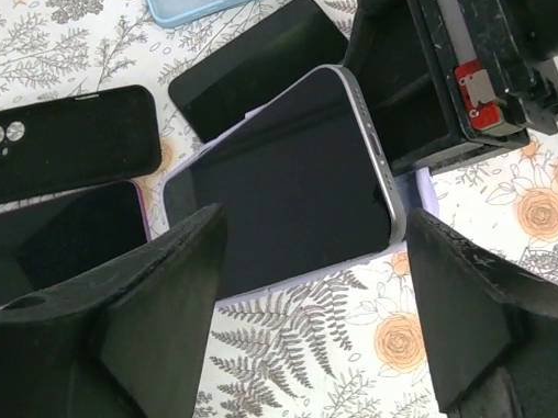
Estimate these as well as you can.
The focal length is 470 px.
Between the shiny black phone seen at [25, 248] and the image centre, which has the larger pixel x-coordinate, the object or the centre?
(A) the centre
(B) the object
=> A
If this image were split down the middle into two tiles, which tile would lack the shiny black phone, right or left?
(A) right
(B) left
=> A
